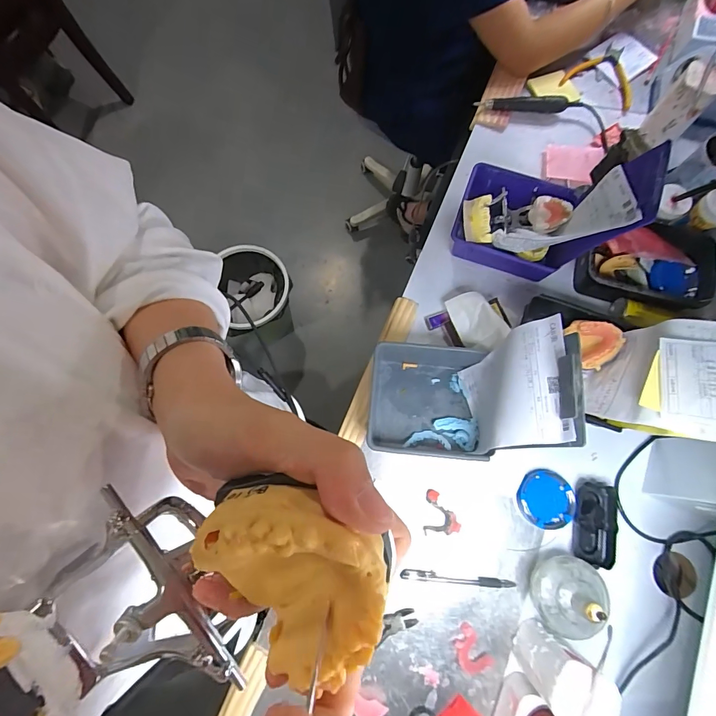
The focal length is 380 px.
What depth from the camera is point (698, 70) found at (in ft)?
2.004

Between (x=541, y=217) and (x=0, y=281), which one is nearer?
(x=0, y=281)

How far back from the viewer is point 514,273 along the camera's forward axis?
0.635 metres

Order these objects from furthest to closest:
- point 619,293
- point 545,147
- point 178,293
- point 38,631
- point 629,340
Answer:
point 545,147 > point 619,293 > point 629,340 > point 178,293 > point 38,631

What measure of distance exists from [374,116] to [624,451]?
41.83 inches

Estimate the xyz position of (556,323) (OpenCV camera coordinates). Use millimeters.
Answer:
(232, -41, 449)

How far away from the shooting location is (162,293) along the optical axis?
0.252 m

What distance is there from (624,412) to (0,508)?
588 mm

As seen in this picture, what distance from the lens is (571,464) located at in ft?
1.891

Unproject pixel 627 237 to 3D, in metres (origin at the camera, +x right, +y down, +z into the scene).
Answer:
(0.401, -0.180, 0.571)

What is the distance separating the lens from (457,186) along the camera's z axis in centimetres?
71.1

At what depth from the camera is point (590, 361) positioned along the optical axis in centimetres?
55.1

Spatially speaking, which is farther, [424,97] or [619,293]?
[424,97]

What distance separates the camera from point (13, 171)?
207 millimetres

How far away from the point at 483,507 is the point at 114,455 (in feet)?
1.648

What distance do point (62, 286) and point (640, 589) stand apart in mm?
740

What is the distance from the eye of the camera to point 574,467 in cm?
57.5

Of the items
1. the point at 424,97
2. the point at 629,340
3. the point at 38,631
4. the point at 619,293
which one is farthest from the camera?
the point at 424,97

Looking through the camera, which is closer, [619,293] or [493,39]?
[619,293]

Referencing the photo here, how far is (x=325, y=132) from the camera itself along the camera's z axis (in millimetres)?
1596

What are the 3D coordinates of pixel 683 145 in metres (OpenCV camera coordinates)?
(0.609, -0.397, 0.717)

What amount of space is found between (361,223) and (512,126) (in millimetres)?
864

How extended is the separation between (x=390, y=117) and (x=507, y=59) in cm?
40.4
